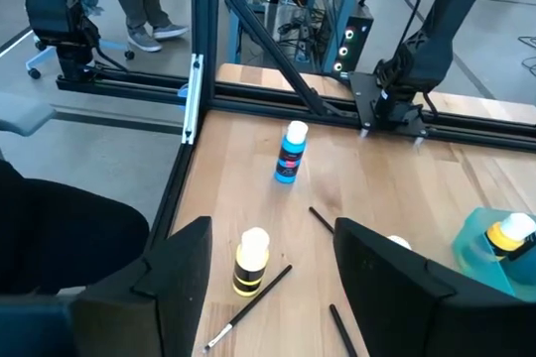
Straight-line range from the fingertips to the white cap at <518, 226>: 393mm.
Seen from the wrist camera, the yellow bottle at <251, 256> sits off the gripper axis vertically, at 128mm down.
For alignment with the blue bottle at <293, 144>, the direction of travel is right.
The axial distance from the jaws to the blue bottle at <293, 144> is 344mm.
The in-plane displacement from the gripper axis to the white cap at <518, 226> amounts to 298mm right and 125mm down.
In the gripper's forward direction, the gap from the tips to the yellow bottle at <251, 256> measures 171mm.
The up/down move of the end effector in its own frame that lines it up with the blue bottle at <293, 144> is 61mm down.
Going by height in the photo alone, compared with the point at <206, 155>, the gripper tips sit lower.
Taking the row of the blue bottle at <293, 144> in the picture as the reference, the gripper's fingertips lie below it.
